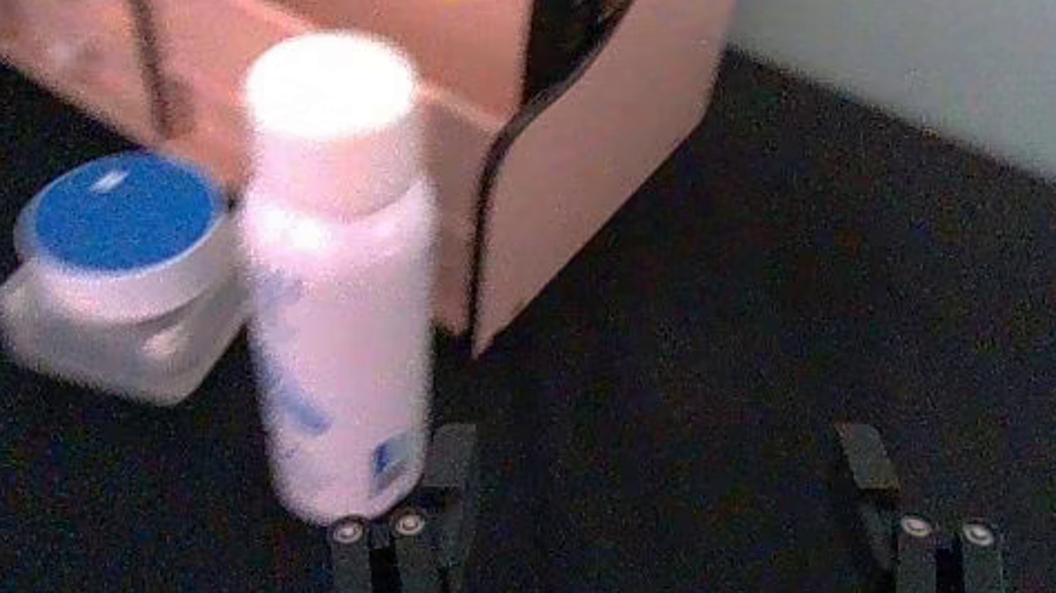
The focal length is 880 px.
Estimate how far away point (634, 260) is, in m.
0.359
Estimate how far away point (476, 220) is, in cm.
26.5
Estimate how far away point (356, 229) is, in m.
0.188
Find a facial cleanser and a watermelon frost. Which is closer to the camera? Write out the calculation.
Facial cleanser: pixel (339, 285), depth: about 19.2 cm
Watermelon frost: pixel (121, 254), depth: about 24.8 cm
Comparison: 19.2 < 24.8
Closer to the camera: facial cleanser
